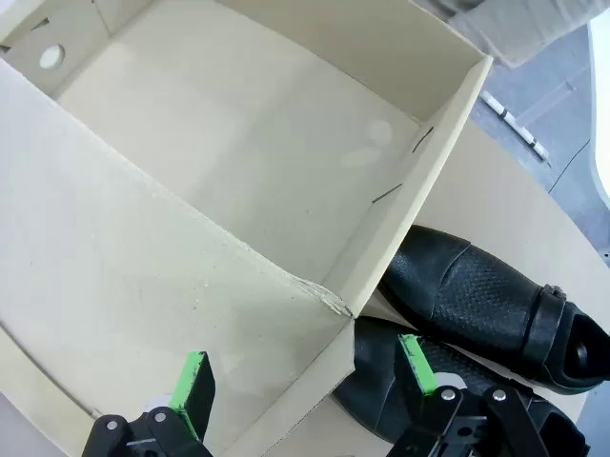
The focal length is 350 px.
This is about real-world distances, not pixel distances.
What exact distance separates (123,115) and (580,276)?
0.532 metres

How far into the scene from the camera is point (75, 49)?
0.247 m

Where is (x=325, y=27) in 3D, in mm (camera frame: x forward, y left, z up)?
(272, -19, 190)

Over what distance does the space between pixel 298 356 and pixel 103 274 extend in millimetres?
112

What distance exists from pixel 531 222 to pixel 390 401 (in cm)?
25.3

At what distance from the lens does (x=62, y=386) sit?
217 millimetres

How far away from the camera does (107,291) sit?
168 millimetres

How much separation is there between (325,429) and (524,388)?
16.3cm

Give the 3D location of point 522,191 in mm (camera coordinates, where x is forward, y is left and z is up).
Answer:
(330, -243, 51)

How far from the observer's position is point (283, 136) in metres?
0.292

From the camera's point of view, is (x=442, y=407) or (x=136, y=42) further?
(x=136, y=42)

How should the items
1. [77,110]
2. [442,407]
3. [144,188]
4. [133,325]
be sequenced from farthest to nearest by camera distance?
[77,110] → [133,325] → [144,188] → [442,407]

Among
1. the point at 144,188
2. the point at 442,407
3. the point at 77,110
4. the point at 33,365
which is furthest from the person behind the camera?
the point at 77,110

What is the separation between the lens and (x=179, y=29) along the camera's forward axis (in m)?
0.296

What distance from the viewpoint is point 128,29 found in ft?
0.941

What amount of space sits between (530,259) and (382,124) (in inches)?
8.35

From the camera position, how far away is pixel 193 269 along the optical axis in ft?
0.501

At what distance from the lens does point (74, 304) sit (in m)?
0.179

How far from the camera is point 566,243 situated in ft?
1.089

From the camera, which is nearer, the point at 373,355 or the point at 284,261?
the point at 373,355

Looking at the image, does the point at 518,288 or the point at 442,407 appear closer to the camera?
the point at 442,407

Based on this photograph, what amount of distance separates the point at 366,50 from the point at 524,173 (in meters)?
0.226

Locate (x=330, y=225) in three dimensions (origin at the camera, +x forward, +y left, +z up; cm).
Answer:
(28.5, -2.2, 1.0)
